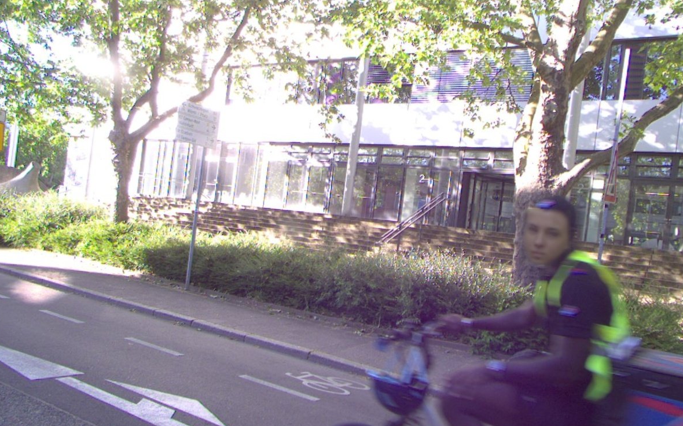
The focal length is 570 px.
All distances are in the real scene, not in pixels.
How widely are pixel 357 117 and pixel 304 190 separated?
6.95 meters

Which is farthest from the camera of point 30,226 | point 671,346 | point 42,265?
point 30,226

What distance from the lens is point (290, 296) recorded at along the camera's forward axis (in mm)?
10391

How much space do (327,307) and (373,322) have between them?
100cm

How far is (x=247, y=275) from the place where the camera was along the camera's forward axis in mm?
10845

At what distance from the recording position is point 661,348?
1924 mm

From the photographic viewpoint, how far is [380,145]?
2453 cm

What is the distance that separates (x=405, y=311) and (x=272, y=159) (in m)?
20.1

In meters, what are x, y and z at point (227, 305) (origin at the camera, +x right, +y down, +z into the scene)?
(-2.04, 1.61, 10.30)

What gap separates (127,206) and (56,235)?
1.86 meters

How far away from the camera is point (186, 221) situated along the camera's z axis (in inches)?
879

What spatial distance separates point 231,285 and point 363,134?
1494cm

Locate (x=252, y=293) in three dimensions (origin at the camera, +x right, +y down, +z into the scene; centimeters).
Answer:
(-167, 147, 1068)

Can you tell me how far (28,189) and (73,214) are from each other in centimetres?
378

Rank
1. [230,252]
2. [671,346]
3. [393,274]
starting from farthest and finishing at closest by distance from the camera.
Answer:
1. [230,252]
2. [393,274]
3. [671,346]

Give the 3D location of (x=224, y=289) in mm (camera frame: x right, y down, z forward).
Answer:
(-2271, 1445, 11118)

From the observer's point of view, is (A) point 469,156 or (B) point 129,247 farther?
(A) point 469,156

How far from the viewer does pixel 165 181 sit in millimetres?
29672

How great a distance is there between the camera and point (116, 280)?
11.8 m

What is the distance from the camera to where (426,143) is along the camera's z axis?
76.3 ft

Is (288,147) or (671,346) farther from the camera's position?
(288,147)

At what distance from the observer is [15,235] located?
48.8 feet

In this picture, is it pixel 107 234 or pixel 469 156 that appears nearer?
pixel 107 234
